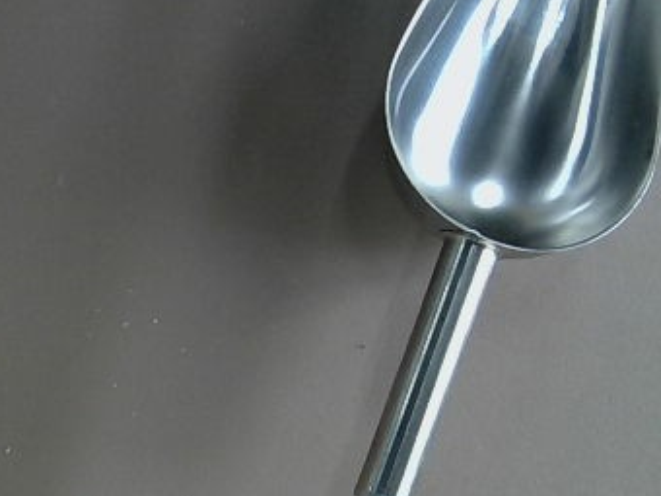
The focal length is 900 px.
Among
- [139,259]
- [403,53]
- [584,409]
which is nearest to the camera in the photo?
[403,53]

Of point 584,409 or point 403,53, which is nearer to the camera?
point 403,53

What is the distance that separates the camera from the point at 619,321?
1.203ft

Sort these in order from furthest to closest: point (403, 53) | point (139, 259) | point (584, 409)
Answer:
point (584, 409), point (139, 259), point (403, 53)

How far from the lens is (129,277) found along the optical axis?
0.337m

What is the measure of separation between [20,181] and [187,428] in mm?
114

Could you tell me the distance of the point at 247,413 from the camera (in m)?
0.342

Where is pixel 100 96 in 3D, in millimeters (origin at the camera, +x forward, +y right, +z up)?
(339, -87, 58)

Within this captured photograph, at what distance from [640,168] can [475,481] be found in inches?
5.16

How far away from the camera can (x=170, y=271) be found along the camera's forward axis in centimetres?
34.0

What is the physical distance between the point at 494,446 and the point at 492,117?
4.95 inches

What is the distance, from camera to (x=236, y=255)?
344 millimetres

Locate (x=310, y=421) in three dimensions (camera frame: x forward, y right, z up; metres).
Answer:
(0.346, -0.008, -0.067)

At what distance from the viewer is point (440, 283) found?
0.309 m

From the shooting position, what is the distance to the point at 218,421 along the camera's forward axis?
34.0cm

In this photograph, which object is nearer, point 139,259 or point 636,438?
point 139,259

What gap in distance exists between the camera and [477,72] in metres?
0.339

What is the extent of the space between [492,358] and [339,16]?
14.5 cm

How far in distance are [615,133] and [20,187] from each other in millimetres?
218

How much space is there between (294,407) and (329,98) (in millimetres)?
120

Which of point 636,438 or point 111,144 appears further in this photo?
point 636,438

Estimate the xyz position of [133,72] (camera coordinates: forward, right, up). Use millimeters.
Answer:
(341, -75, 66)

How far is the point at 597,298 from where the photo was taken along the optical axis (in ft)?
1.199
